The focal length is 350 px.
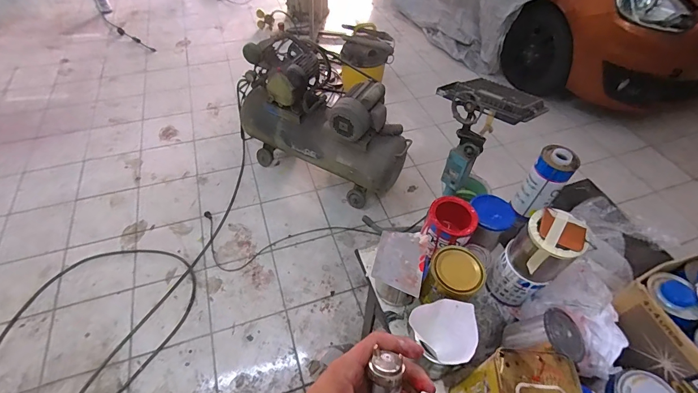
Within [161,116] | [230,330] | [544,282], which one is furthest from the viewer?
[161,116]

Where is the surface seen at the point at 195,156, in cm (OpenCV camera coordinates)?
(-94.1, -24.4, 212.9)

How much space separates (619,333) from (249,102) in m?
1.771

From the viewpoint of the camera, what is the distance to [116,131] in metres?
2.265

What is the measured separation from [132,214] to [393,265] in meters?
1.646

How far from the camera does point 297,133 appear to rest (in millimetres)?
1776

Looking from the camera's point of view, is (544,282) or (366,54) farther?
(366,54)

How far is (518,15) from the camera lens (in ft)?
7.945

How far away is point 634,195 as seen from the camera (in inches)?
83.44

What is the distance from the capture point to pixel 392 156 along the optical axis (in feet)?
5.302

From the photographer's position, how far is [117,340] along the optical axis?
140.3cm

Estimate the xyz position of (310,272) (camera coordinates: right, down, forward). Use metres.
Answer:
(-0.181, 0.355, 1.621)

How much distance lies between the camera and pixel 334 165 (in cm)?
168.1

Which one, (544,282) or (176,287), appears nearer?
(544,282)

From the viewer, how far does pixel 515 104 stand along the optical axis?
0.998m

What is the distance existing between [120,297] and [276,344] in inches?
28.81

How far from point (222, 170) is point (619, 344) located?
1943 mm

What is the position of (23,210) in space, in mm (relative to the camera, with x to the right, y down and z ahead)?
(-1717, 73, 1833)

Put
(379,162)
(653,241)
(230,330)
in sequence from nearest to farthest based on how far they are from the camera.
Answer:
(653,241), (230,330), (379,162)

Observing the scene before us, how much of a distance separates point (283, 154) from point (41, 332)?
1407 mm

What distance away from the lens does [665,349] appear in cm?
56.9

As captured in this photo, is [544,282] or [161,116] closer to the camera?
[544,282]

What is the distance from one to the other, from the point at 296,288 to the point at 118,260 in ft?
2.822
